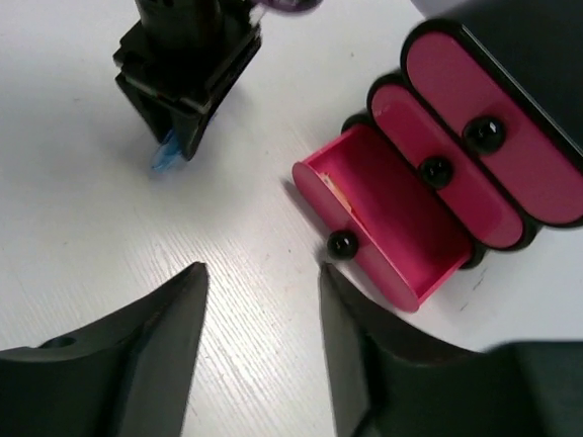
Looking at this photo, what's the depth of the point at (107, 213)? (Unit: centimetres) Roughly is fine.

approximately 34 centimetres

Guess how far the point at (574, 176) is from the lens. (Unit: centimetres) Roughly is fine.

approximately 28 centimetres

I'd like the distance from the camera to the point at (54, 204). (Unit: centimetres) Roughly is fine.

approximately 33 centimetres

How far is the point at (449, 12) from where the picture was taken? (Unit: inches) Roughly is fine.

approximately 12 inches

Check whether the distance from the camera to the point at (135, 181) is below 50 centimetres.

yes

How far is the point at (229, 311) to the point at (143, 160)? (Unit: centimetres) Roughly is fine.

approximately 16 centimetres

